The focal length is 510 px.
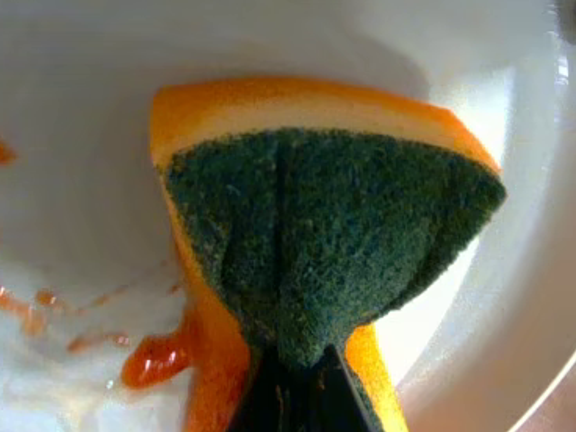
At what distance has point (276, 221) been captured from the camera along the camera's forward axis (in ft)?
0.25

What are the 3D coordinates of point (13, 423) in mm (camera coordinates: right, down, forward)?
(-52, 39, 99)

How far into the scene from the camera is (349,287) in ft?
0.26

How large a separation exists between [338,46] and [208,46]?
0.02 m

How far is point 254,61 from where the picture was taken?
93mm

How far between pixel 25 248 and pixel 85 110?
0.091 feet

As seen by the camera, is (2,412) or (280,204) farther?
(2,412)

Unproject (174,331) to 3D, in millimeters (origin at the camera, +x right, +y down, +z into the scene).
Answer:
(-23, 23, 103)

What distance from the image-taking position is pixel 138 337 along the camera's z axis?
10.2cm

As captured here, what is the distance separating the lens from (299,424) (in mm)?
70

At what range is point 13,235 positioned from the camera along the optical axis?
0.09 m

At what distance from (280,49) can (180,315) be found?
56 millimetres

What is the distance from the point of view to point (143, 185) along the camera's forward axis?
0.09 m

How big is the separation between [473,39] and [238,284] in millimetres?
69

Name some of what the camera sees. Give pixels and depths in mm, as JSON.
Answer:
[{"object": "orange-green sponge", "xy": [327, 248], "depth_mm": 77}]

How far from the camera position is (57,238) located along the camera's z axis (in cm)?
9.5

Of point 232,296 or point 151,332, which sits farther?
point 151,332
